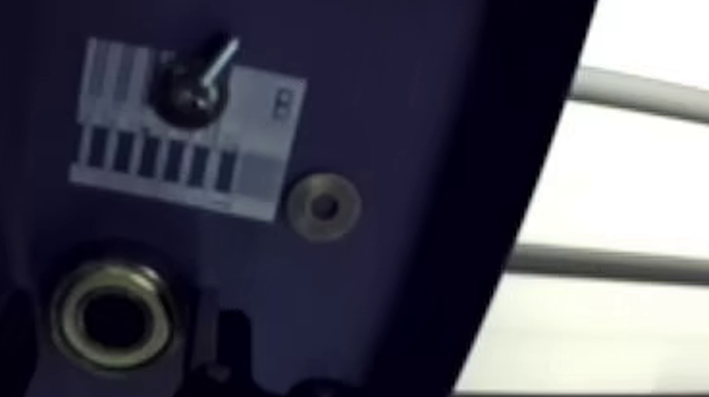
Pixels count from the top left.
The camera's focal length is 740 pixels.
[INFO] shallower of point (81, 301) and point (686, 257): Point (81, 301).
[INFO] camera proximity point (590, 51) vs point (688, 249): Point (590, 51).
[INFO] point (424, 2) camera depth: 16 cm.
